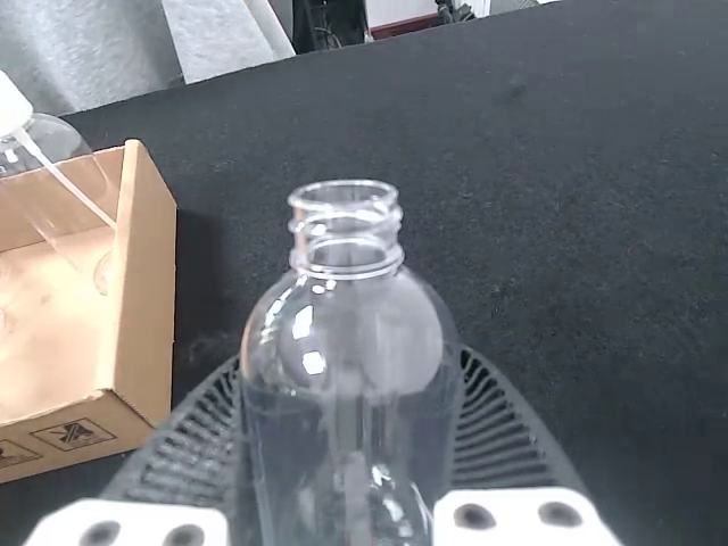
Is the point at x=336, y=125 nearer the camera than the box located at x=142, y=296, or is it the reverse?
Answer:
The box located at x=142, y=296.
